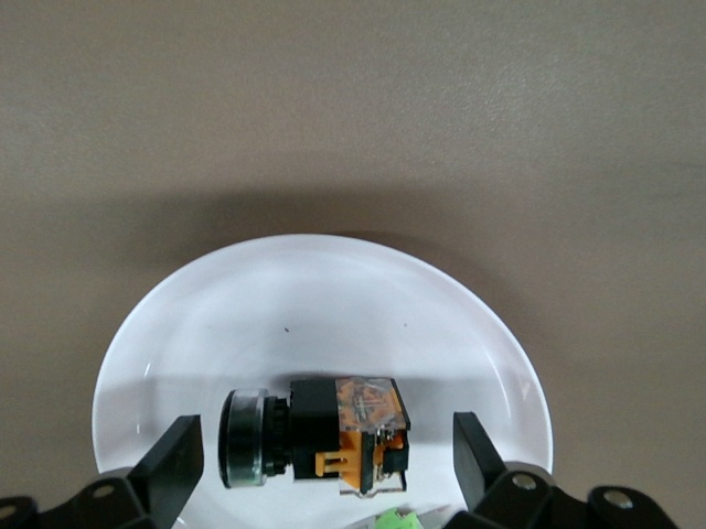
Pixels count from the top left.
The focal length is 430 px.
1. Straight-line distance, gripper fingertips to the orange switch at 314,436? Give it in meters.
0.014 m
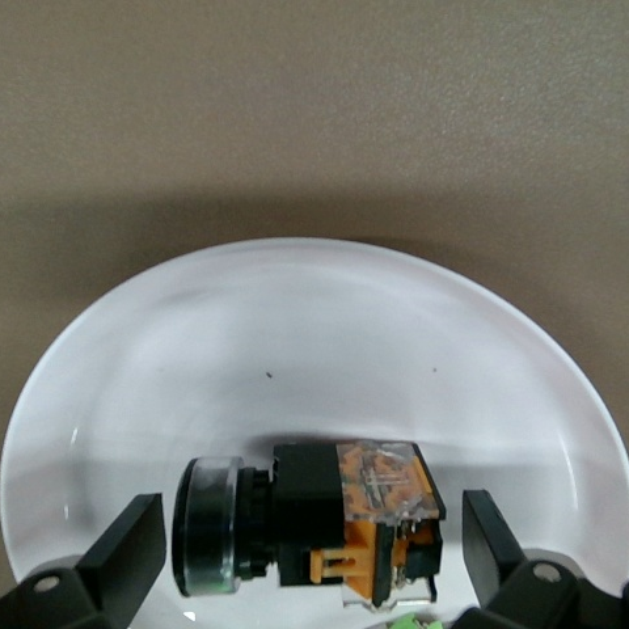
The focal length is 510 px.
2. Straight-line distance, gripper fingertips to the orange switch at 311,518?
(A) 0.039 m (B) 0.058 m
A
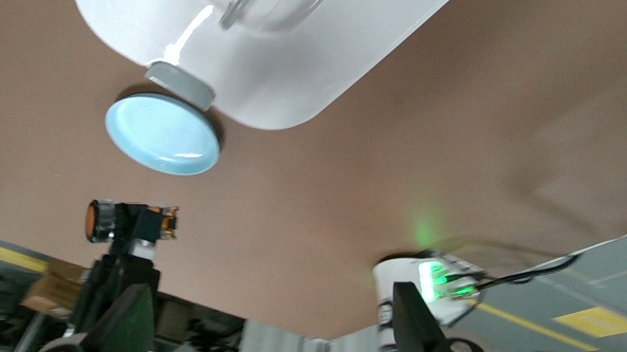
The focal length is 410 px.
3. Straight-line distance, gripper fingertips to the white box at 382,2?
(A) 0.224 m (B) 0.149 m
A
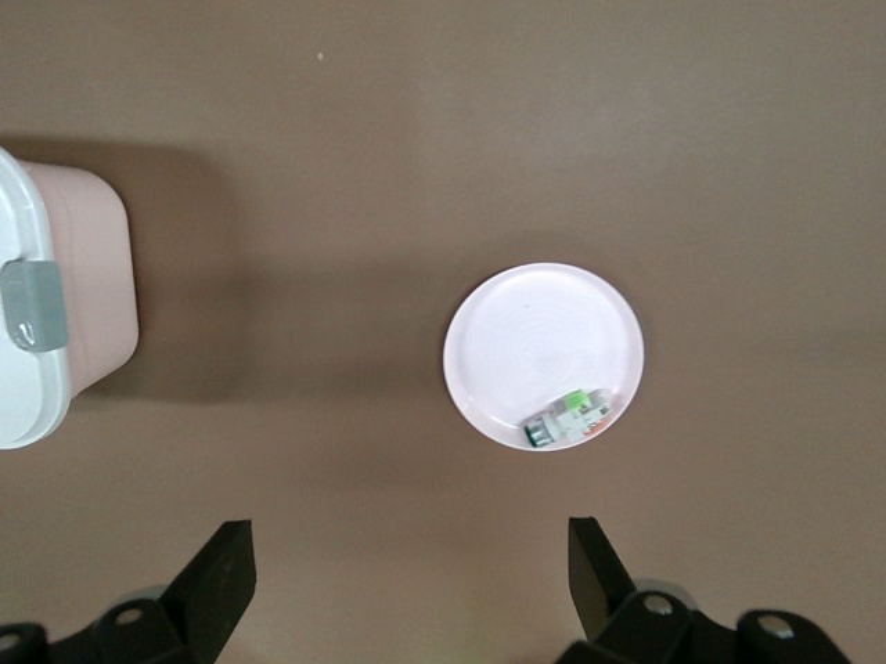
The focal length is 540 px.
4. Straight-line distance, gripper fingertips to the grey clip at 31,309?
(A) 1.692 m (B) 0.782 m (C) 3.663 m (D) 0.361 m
D
